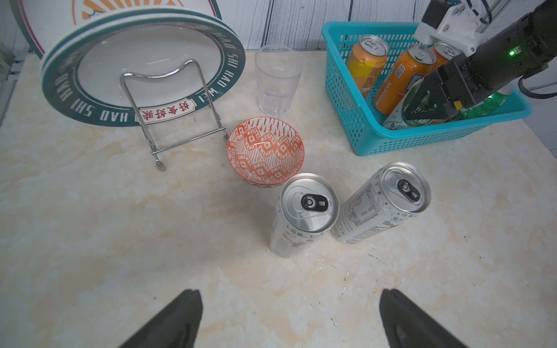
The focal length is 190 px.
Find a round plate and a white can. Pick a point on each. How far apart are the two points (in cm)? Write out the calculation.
Round plate: pixel (142, 41), depth ≈ 17.8 cm
White can: pixel (393, 197), depth ≈ 18.6 cm
Difference in the image plane ≈ 27.0 cm
Depth difference = 18.6 - 17.8 = 0.8 cm
Distance = √(difference in the image plane² + depth difference²) = √(27.0² + 0.8²) = 27.0 cm
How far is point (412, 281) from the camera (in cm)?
29.7
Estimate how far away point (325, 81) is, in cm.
42.3
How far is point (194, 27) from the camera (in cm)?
17.7
